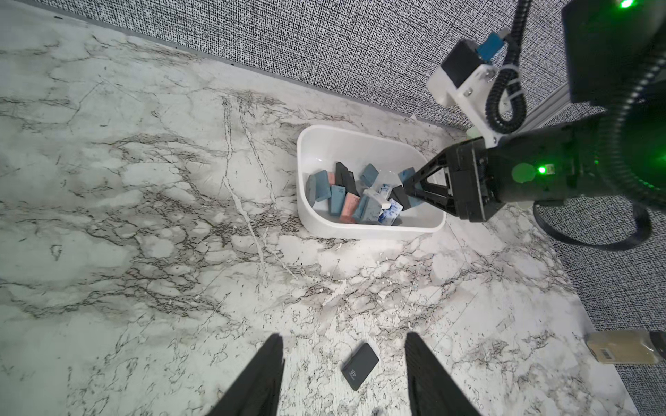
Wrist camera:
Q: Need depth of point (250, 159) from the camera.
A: 35.1 cm
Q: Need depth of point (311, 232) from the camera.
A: 32.3 cm
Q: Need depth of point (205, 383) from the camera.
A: 22.5 cm
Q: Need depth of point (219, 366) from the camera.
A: 23.4 cm
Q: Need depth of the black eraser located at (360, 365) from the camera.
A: 28.0 cm
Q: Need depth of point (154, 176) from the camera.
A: 28.9 cm
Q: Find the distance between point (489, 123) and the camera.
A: 19.2 cm
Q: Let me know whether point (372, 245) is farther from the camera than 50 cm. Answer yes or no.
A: no
